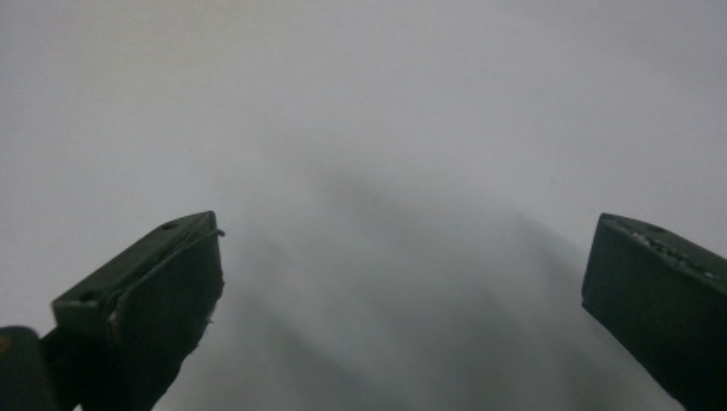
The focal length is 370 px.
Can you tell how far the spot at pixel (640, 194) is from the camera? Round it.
~14 centimetres

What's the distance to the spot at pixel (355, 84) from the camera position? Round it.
~16 centimetres

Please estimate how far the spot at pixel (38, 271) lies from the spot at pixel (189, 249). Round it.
~9 centimetres

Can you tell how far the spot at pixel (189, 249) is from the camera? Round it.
~7 centimetres

